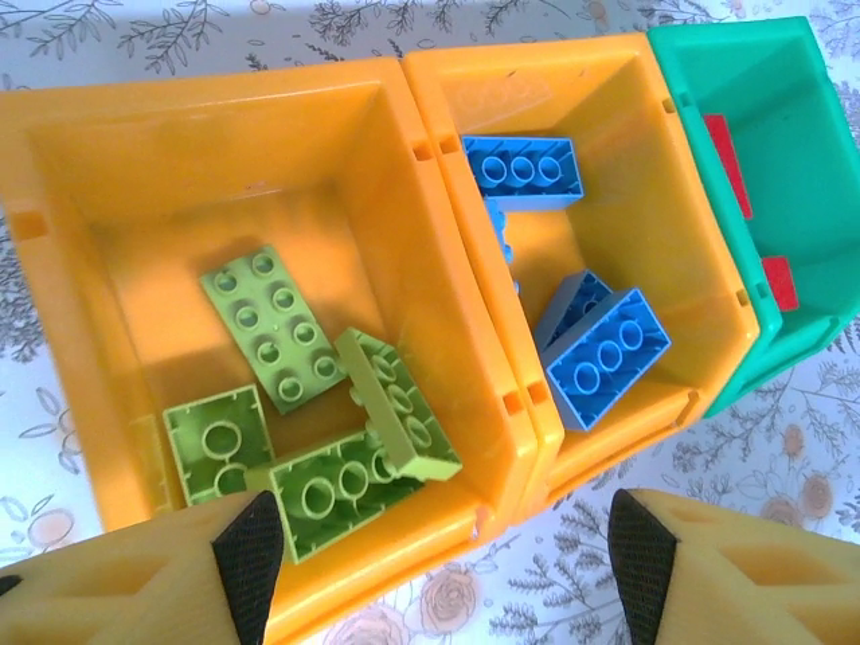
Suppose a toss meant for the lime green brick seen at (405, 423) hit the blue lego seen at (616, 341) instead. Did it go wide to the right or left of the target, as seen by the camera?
right
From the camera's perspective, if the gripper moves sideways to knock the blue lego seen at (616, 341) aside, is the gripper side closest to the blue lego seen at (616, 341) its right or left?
right
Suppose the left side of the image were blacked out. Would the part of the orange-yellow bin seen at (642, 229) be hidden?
no
